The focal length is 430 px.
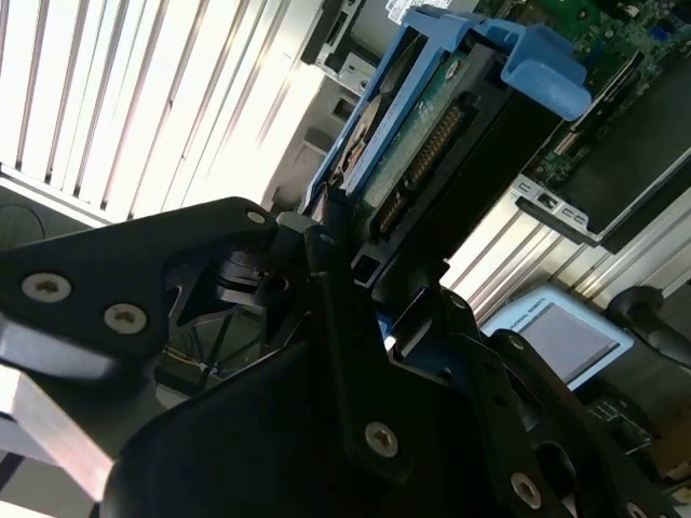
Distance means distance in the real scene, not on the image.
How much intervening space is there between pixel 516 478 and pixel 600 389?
2.275 metres

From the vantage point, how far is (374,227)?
5.14 inches

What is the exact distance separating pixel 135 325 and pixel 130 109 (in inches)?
22.48

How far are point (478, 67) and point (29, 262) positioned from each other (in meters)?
0.106

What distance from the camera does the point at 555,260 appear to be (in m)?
0.641

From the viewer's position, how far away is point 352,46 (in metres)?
0.347

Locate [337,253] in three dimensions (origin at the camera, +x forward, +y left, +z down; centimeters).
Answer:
(11.4, 0.2, -0.1)

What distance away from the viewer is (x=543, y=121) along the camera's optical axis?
0.107 meters

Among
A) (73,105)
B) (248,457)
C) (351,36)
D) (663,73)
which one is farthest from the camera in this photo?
(73,105)

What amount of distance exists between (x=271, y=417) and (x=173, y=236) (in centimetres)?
4.5

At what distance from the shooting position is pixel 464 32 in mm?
123

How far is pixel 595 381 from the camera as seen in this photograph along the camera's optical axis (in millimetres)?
1919

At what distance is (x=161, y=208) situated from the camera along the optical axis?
623 millimetres

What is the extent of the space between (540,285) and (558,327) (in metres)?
0.089

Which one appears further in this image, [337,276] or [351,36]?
[351,36]

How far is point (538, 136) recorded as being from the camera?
109mm

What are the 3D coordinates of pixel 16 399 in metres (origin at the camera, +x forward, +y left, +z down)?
(0.066, 0.051, 0.022)

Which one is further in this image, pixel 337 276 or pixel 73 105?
pixel 73 105

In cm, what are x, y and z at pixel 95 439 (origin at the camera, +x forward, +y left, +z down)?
(5.9, 3.5, 2.6)

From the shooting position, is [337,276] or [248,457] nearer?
[248,457]

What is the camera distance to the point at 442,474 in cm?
7.3

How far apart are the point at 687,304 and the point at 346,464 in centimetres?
183.8

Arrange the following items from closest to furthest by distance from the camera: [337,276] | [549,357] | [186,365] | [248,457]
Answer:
[248,457]
[337,276]
[549,357]
[186,365]
